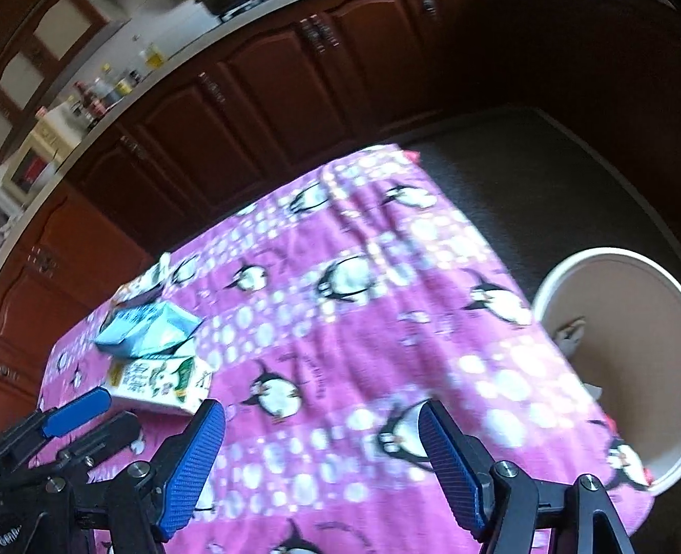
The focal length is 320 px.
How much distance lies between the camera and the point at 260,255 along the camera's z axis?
343 millimetres

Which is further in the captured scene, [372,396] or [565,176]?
[565,176]

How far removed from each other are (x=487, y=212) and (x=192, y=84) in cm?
110.2

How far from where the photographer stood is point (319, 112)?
1.115 m

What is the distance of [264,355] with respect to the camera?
261mm

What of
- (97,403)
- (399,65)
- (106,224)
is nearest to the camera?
(97,403)

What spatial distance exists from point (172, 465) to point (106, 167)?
4.697 ft

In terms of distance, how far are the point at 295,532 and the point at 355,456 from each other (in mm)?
61

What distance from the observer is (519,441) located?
0.122 meters

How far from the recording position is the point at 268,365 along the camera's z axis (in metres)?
0.253

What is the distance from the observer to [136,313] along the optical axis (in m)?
0.281

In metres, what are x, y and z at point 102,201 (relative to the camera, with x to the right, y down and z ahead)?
(-1.058, -0.393, 1.120)

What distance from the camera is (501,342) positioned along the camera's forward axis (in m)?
0.177

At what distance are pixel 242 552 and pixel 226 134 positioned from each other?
4.159 ft

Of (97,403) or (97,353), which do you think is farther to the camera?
(97,353)

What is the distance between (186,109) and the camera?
969 millimetres

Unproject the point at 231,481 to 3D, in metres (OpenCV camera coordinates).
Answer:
(-0.082, 0.154, 0.195)

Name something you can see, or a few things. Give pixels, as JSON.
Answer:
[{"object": "white round plastic bin", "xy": [632, 370]}]
